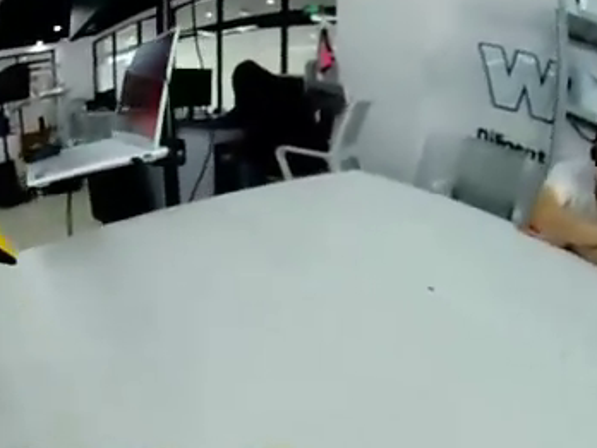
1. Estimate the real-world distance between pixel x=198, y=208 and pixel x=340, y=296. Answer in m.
About 0.367 m.
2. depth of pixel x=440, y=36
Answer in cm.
Maybe 210.3 cm.
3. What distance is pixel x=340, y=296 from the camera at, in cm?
Around 44.3 cm.
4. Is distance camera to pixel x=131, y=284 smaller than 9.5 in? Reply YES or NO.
NO
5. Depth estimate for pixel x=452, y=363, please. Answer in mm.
343 mm.
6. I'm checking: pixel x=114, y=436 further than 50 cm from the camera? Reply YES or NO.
NO
